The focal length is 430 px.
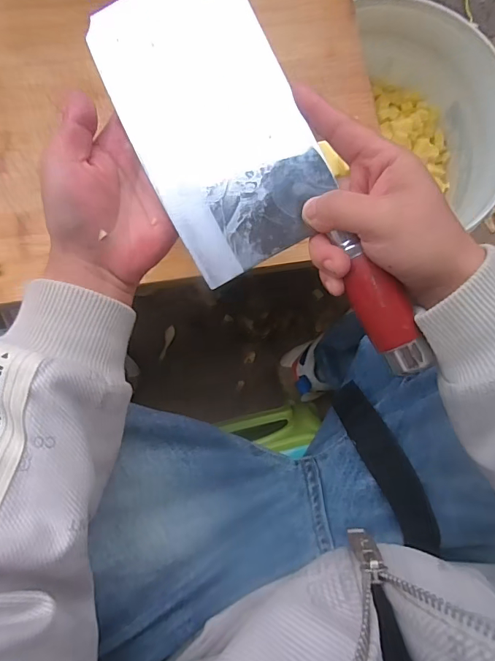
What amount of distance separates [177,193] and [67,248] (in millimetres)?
77

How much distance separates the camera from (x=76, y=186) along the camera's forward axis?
0.255 m

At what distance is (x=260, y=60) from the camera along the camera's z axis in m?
0.268

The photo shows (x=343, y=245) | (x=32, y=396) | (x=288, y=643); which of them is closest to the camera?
(x=288, y=643)

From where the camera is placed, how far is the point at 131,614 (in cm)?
33.8

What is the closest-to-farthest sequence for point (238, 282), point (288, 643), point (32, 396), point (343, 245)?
1. point (288, 643)
2. point (32, 396)
3. point (343, 245)
4. point (238, 282)

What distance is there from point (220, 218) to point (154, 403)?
0.538 m

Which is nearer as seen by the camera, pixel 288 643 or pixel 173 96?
pixel 288 643

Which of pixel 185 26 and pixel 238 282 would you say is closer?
pixel 185 26

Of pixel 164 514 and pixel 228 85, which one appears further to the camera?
pixel 164 514

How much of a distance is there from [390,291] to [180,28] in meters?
0.213

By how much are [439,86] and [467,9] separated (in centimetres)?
41.2

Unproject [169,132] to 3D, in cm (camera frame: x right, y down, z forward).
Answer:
(-5.1, -12.8, 27.6)

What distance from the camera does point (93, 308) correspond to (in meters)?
0.268

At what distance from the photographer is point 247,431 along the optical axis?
2.146 ft

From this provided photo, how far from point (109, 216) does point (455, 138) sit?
1.879 feet

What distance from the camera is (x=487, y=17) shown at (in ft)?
2.764

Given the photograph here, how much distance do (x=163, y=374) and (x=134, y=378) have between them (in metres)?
0.049

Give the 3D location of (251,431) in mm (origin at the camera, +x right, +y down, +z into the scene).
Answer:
(6, 150, 652)

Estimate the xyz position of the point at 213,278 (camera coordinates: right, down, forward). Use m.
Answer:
(-0.022, -0.034, 0.279)

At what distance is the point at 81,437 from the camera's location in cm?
24.9

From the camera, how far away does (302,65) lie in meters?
0.451

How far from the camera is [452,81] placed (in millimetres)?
585
